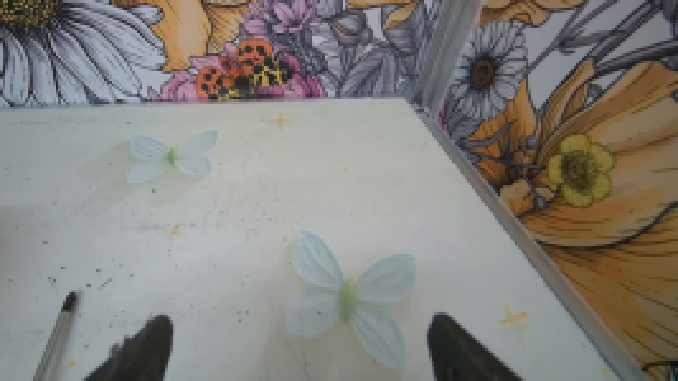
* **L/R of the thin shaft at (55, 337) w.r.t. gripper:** Left.
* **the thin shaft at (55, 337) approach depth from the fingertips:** 5 cm.
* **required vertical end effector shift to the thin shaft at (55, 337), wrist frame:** 8 cm down.
